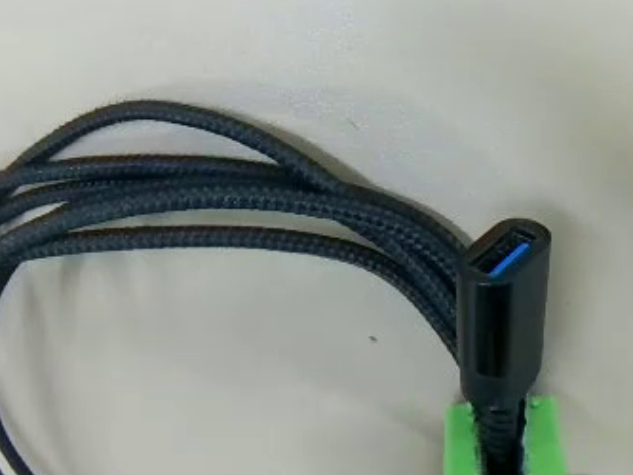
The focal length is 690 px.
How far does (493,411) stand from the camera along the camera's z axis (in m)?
0.13

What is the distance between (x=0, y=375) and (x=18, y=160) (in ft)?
0.23

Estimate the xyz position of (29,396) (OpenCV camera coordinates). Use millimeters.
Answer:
(-86, 46, 189)

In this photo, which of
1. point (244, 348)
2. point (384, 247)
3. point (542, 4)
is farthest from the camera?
point (244, 348)

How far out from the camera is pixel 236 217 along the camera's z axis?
0.498 feet

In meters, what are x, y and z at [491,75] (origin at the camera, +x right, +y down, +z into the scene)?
(0.034, -0.032, 0.128)

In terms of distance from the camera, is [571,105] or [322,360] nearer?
[571,105]

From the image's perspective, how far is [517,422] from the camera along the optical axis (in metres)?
0.13

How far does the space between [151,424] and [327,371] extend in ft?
0.18

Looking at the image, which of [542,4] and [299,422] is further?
[299,422]

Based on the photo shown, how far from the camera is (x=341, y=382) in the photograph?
0.533 feet

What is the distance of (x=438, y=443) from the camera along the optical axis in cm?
16.4

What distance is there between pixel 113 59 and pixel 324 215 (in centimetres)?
5.8

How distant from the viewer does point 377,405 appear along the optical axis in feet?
0.54

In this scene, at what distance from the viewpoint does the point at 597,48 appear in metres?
0.12

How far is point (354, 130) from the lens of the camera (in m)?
0.14

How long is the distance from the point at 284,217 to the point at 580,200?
6.3cm

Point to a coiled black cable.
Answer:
(154, 194)
